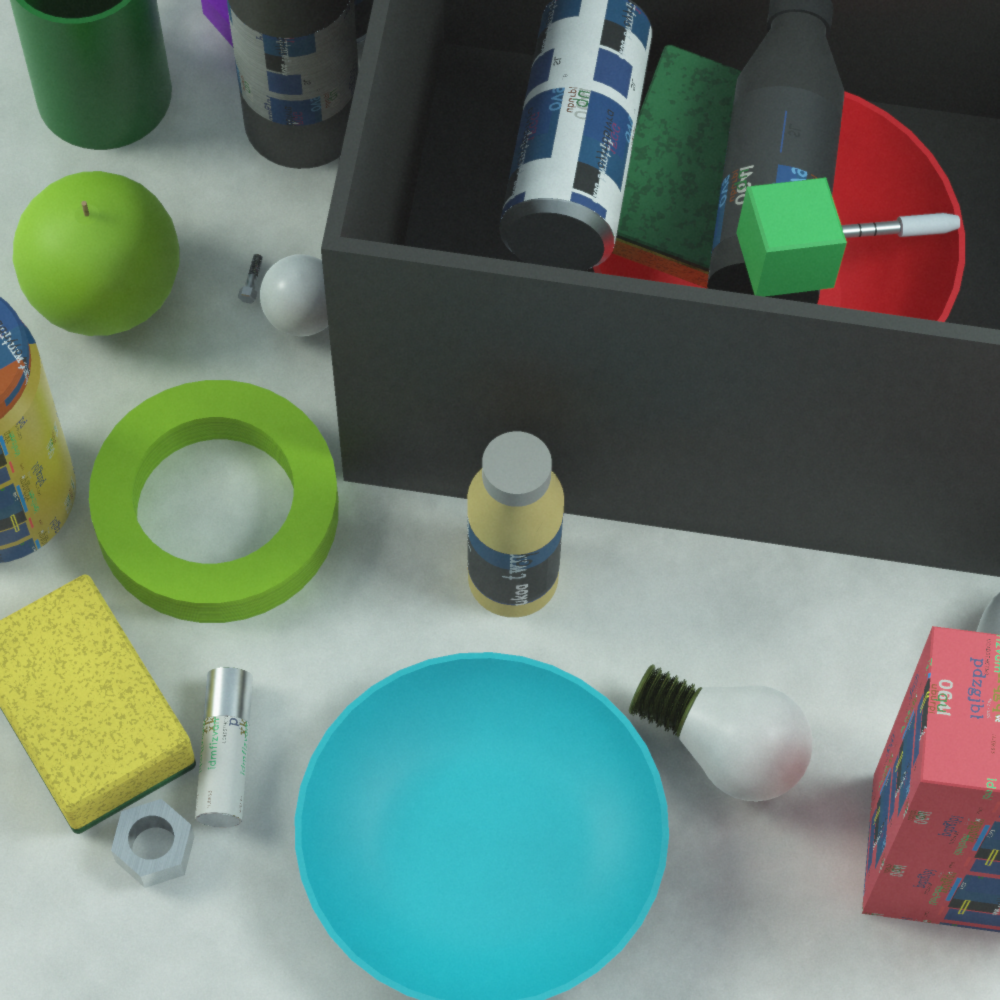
Query: Please verify whether the lens is less than 3 m from the plug at 905,226.
(1) No (2) Yes
Result: 2
Query: what is distance of the sponge at 677,166 to the camera
(1) 1.29 m (2) 2.37 m
Result: 1
Query: How far does the nut at 145,821 lie from the point of view of this shot?
(1) 0.38 m (2) 0.83 m (3) 0.56 m (4) 1.24 m
Result: 4
Query: What's the depth of the can at 576,133 in this frame?
(1) 1.25 m (2) 11.36 m (3) 2.61 m (4) 5.45 m
Result: 1
Query: How long would a straight line from the nut at 145,821 to the sponge at 677,166 be?
(1) 0.21 m (2) 0.39 m (3) 0.06 m (4) 0.11 m
Result: 2
Query: Straight-line distance, the plug at 905,226 to the spot at pixel 610,645?
(1) 0.16 m (2) 0.24 m
Result: 2
Query: What is the true 3D distance from the spot at pixel 747,212 to the can at 576,133?
(1) 0.16 m (2) 0.10 m
Result: 2
Query: The spot at pixel 21,967 is how far from the camera?
(1) 1.22 m (2) 2.11 m
Result: 1
